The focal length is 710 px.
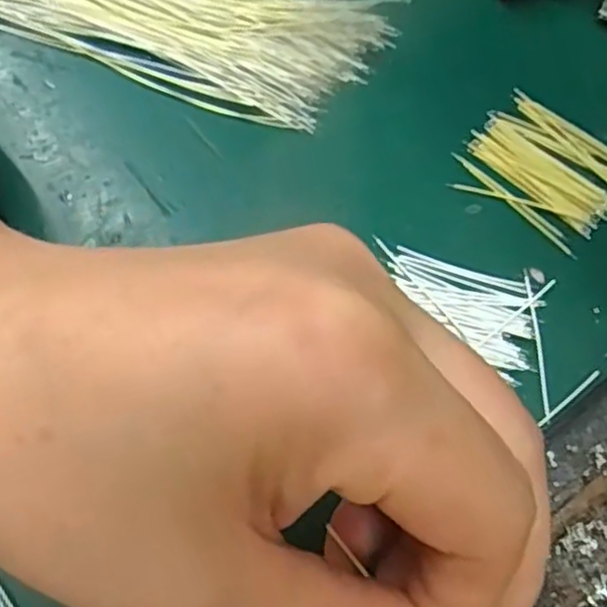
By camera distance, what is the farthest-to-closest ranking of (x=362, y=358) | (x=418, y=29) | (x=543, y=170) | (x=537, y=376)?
(x=418, y=29) > (x=543, y=170) > (x=537, y=376) > (x=362, y=358)

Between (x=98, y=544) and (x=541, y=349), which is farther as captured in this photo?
(x=541, y=349)

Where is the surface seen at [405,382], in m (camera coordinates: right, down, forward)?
(0.015, 0.011, 0.102)

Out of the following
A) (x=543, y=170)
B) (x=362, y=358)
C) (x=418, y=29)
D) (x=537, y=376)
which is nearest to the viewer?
(x=362, y=358)

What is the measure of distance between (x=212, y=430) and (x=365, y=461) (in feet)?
0.07

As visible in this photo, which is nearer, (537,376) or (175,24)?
(537,376)

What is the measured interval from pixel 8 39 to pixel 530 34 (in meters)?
0.20

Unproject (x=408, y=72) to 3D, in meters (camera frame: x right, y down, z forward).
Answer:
(0.038, -0.084, 0.259)

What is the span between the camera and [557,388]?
212 millimetres

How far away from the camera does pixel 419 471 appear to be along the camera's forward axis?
0.10 m

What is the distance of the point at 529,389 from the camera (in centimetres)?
21.2

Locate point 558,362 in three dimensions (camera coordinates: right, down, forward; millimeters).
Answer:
(78, 18, 215)

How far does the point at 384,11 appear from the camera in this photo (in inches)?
10.31

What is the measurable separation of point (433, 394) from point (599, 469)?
0.11 m

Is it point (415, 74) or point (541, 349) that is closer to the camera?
point (541, 349)

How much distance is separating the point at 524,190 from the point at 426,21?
0.258ft

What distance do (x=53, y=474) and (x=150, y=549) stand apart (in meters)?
0.02

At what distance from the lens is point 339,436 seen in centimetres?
10.0

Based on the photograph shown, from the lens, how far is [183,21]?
26.6 centimetres

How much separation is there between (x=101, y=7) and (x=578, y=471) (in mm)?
233

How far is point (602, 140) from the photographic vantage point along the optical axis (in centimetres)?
24.4

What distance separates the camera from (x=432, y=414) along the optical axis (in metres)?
0.10

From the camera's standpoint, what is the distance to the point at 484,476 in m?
0.11
